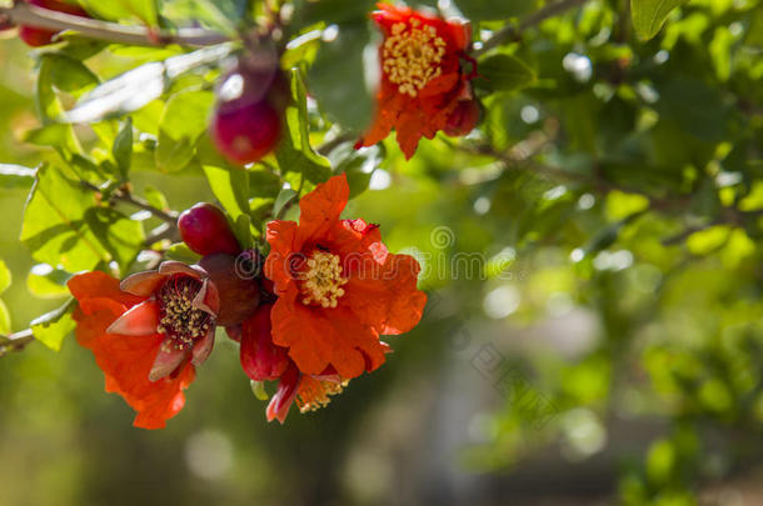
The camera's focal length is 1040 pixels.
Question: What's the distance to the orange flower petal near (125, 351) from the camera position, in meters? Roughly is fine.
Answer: 0.27 m

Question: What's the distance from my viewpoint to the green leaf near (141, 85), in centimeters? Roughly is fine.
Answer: 27 cm

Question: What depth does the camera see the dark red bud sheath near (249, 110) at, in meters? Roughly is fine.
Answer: 0.24 m

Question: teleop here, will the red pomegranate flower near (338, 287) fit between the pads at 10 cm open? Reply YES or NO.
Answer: YES

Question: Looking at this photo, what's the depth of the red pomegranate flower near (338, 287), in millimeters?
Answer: 273 mm

